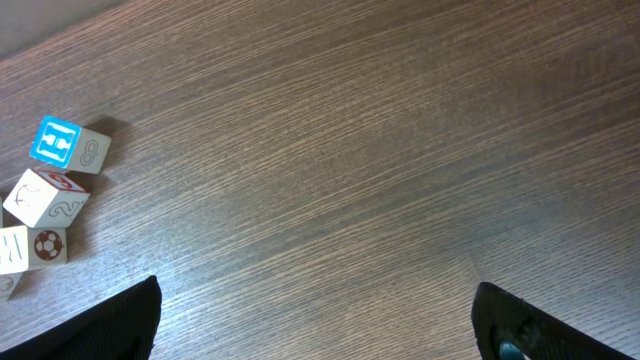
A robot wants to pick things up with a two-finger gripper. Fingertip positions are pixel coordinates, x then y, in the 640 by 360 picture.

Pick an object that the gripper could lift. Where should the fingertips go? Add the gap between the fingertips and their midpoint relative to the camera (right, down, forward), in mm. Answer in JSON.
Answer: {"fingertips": [[74, 103], [114, 175]], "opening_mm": 67, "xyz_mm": [-166, -30, 239]}

